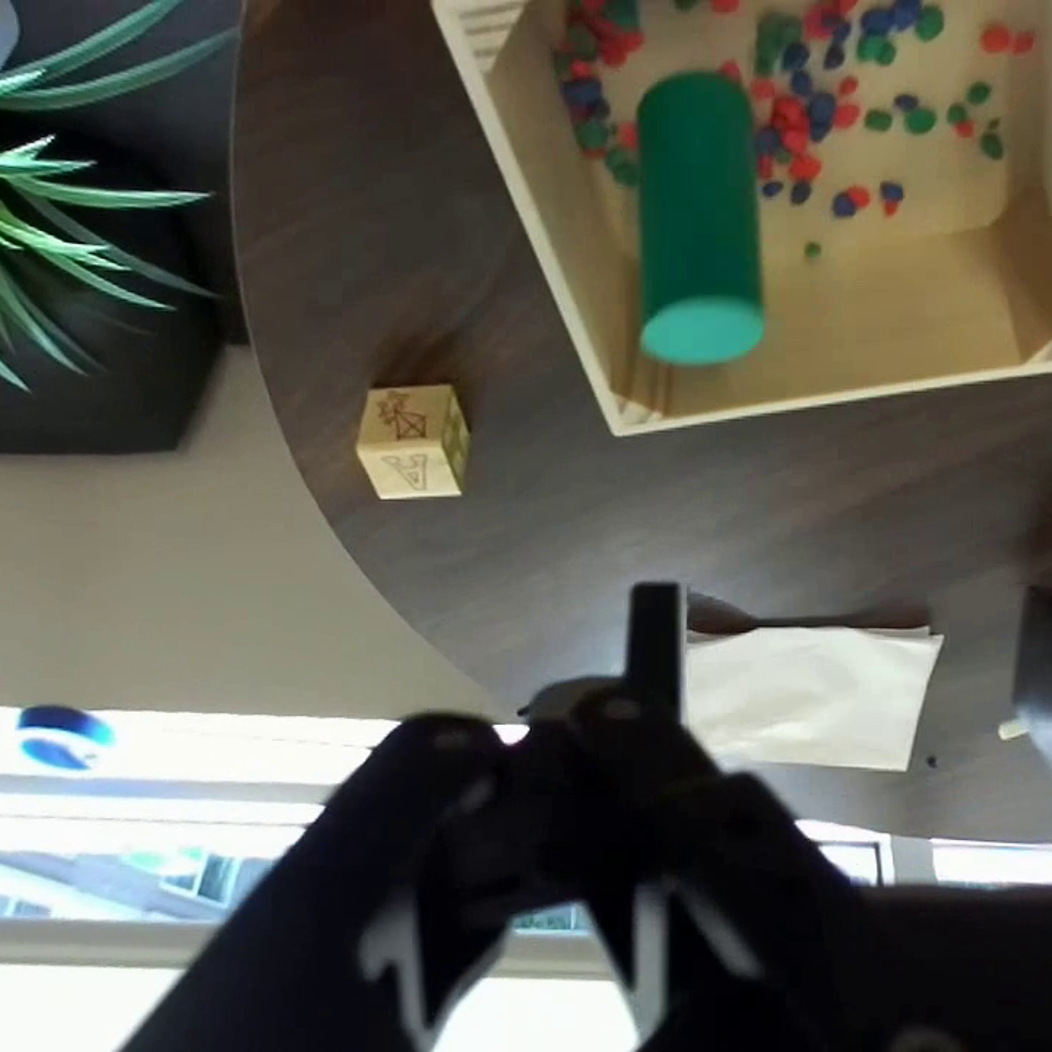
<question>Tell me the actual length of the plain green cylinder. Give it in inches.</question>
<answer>Roughly 3.0 in.</answer>
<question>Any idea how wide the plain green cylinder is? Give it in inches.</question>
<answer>Roughly 1.2 in.</answer>
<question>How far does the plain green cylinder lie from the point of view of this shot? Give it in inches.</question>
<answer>Roughly 10.1 in.</answer>
